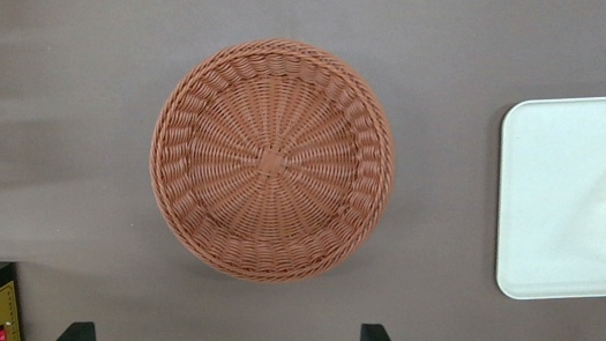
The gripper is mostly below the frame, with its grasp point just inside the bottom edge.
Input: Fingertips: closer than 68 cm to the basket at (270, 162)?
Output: Yes
